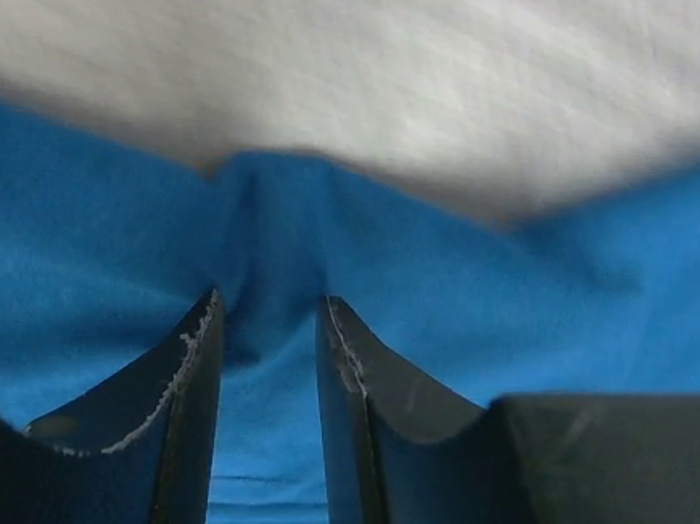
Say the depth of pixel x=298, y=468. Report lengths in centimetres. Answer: 17.9 cm
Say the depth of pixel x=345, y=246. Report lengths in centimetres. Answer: 15.0 cm
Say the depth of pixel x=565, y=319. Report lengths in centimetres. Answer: 17.4 cm
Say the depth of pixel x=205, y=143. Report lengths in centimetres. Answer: 12.9 cm
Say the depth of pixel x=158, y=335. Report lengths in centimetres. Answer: 14.4 cm
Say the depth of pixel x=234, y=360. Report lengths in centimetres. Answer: 15.3 cm
